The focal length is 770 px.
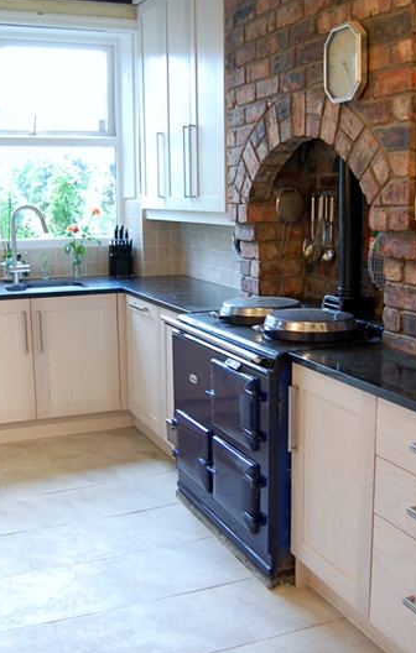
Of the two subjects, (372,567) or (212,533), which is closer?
(372,567)

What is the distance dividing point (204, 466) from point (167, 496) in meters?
0.54

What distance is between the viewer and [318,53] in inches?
105

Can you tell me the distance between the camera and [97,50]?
15.9 ft

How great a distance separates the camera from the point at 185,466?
3.27m

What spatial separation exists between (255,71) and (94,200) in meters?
2.09

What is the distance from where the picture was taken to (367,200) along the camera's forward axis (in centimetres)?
265

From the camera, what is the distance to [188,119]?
12.7ft

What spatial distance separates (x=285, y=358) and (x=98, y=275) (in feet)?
8.99

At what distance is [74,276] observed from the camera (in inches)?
192

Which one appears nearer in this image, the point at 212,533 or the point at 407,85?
the point at 407,85

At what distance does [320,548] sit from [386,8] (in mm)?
1668

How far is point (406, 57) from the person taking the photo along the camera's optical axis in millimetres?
2204

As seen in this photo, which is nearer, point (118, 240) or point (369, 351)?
point (369, 351)

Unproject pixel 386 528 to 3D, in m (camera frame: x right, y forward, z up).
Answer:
(0.48, 2.08, -0.55)

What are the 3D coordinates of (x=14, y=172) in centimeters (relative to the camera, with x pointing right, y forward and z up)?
(-118, 474, 94)

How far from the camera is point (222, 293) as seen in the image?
13.1ft

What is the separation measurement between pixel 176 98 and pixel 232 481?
2.15 meters

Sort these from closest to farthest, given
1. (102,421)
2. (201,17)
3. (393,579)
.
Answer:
(393,579) < (201,17) < (102,421)

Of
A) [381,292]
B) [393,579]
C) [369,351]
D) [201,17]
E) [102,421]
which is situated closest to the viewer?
[393,579]

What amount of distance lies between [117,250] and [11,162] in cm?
83

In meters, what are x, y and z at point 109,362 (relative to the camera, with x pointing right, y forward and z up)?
(-0.56, 4.39, -0.21)

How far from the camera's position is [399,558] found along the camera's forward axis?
6.69 feet
